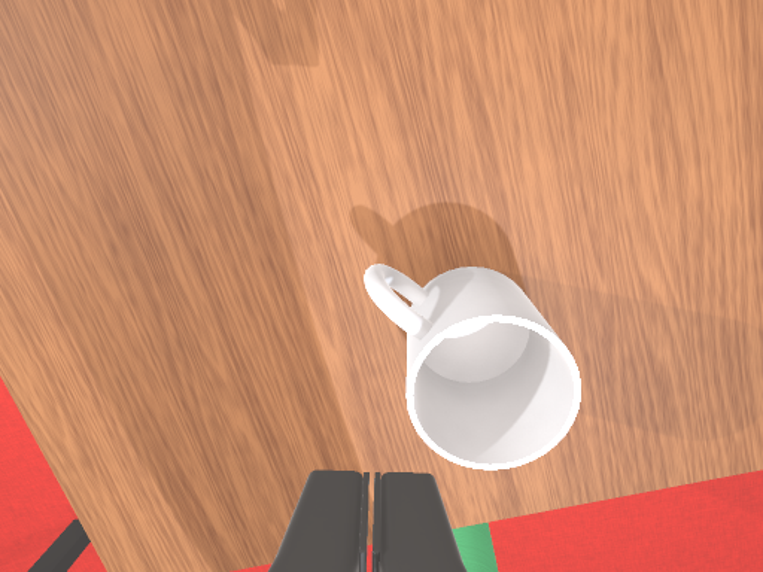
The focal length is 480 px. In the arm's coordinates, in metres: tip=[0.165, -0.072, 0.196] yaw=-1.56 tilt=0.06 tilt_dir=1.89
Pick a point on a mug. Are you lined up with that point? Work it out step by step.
Mug: pixel (480, 368)
Going straight down, the gripper lands at: (398, 250)
Error right in the image: about 0.053 m
Error up in the image: about -0.070 m
Image right, in the arm's axes = (cos(yaw), sin(yaw)) = (cos(-1.56), sin(-1.56)) = (0.011, -1.000)
Image up, in the arm's axes = (-sin(yaw), cos(yaw)) = (1.000, 0.011)
Move = error right * image right + error up * image up = 0.053 * (0.011, -1.000) + (-0.070) * (1.000, 0.011) = (-0.069, -0.054) m
New position = tip + move = (0.165, -0.072) + (-0.069, -0.054) = (0.096, -0.126) m
Distance to move = sqrt((-0.069)^2 + (-0.054)^2) = 0.088 m
Lined up (within 0.02 m)? 0.088 >= 0.02, so no
